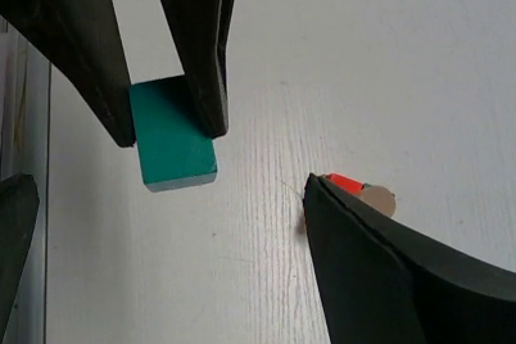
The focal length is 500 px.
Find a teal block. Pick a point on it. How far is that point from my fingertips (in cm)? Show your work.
Where the fingertips would meet: at (170, 187), depth ~ 14.9 cm
Teal block: at (175, 149), depth ~ 17.1 cm
Forward = object depth - fingertip depth = 17.1 - 14.9 = 2.2 cm
Right of the fingertips ~ 0.1 cm
Down from the fingertips ~ -1.0 cm
Straight-line distance = sqrt(forward**2 + right**2 + down**2) = sqrt(2.2**2 + 0.1**2 + (-1.0)**2) = 2.4 cm
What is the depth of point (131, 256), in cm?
40.3
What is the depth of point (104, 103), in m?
0.161
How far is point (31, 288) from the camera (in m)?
0.396
